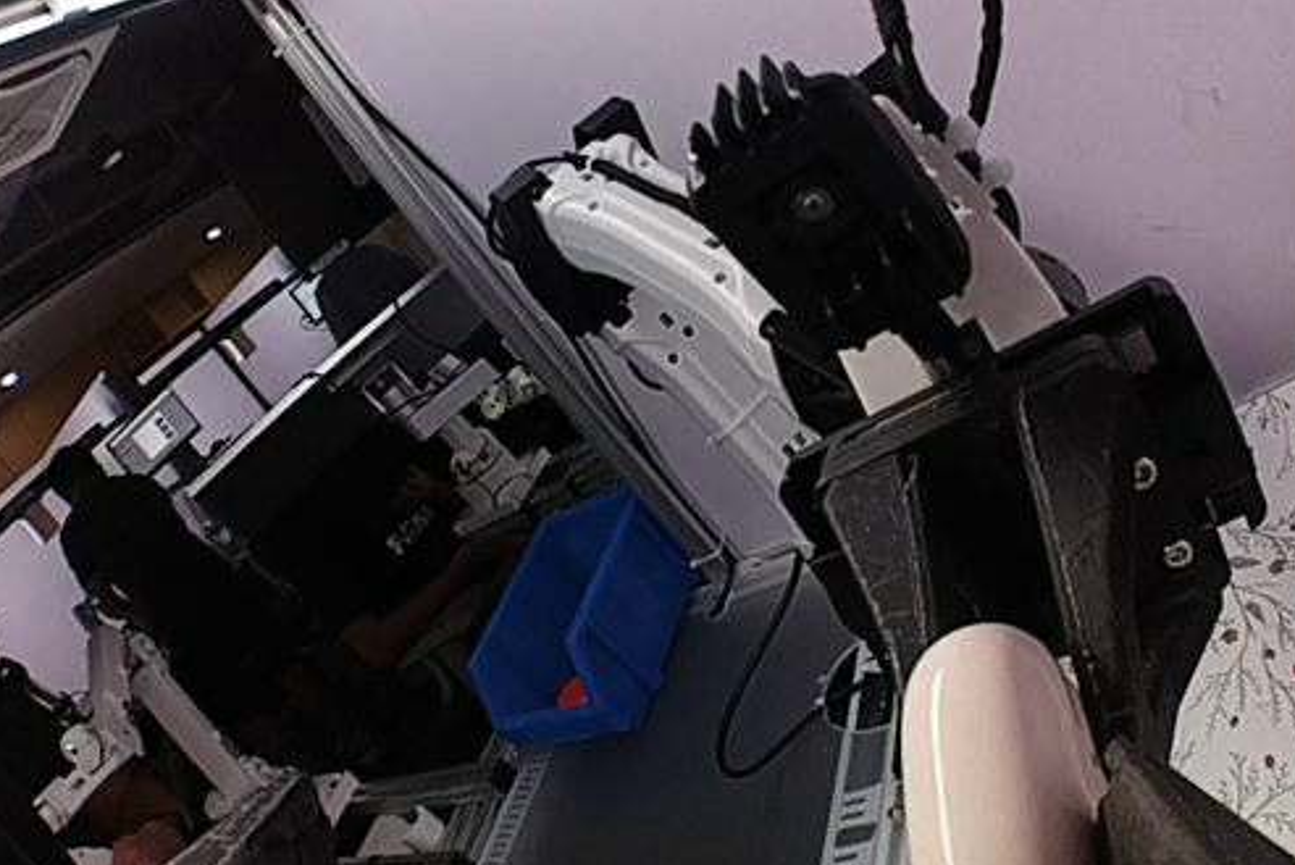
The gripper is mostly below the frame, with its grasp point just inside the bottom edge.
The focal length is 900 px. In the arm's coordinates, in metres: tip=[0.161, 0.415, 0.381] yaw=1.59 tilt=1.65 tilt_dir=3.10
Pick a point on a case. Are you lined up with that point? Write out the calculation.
Case: pixel (1007, 808)
Spot straight below the gripper: below the picture
Gap right in the picture ≈ 0.028 m
Gap up in the picture ≈ 0.000 m
Picture right, in the arm's axes = (cos(yaw), sin(yaw)) = (cos(1.59), sin(1.59)) = (-0.019, 1.000)
Picture up, in the arm's axes = (-sin(yaw), cos(yaw)) = (-1.000, -0.019)
Move = gap right * picture right + gap up * picture up = 0.028 * (-0.019, 1.000) + 0.000 * (-1.000, -0.019) = (-0.001, 0.028) m
New position = tip + move = (0.161, 0.415) + (-0.001, 0.028) = (0.160, 0.443) m
Distance to move = sqrt((-0.001)^2 + 0.028^2) = 0.028 m
Lined up (within 0.02 m)? 0.028 >= 0.02, so no
